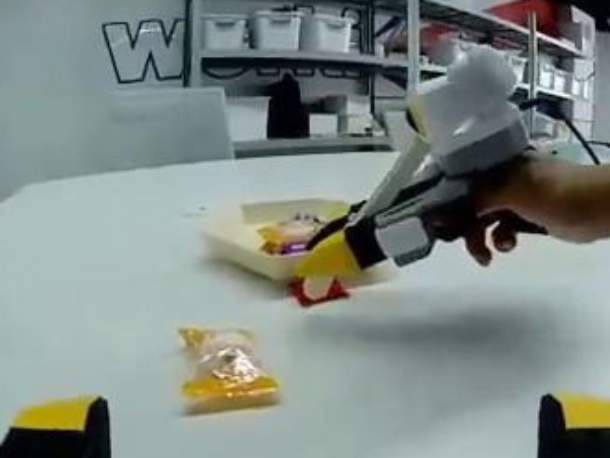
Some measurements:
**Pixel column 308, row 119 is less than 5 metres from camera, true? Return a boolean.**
True

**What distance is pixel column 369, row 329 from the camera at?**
About 0.28 metres.

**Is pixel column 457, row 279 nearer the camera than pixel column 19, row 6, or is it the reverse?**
Pixel column 457, row 279.

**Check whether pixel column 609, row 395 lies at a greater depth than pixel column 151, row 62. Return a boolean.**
False

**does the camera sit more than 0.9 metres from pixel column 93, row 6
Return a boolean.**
True

